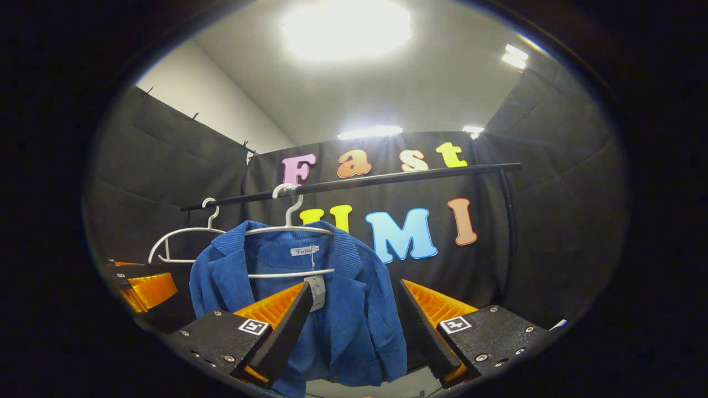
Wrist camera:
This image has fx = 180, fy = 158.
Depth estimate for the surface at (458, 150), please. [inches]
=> About 39.9 inches.
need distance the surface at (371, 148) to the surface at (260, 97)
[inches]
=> 79.1 inches
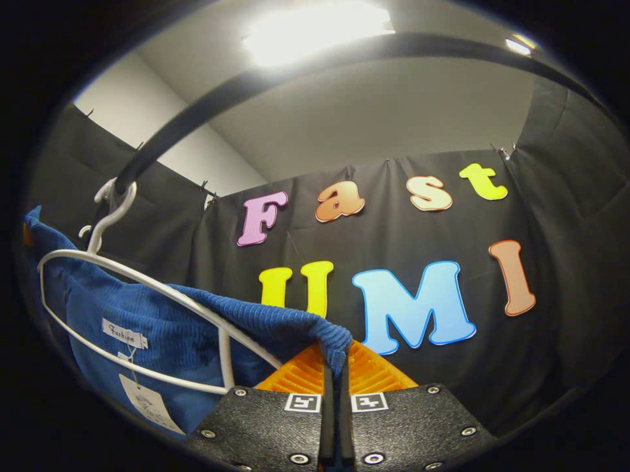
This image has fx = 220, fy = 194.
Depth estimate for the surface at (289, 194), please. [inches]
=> About 42.8 inches.
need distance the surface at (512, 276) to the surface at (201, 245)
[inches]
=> 55.0 inches
